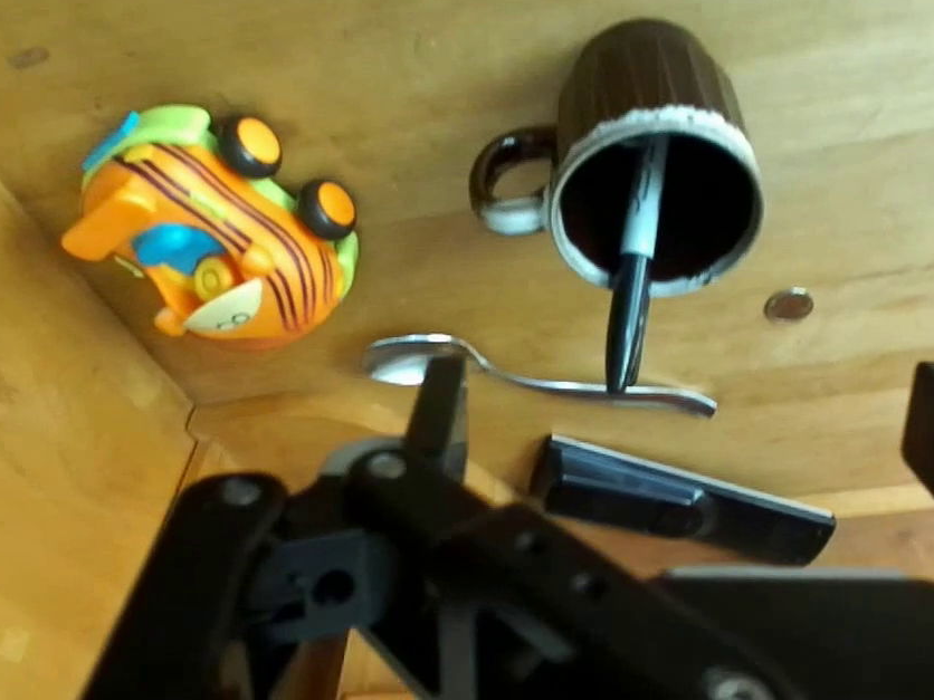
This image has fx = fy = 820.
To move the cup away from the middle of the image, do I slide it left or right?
right
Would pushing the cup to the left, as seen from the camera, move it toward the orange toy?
yes
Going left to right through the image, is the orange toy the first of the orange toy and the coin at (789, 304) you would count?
yes
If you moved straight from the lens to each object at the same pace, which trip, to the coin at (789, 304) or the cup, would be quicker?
the cup
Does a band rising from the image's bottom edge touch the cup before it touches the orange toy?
no
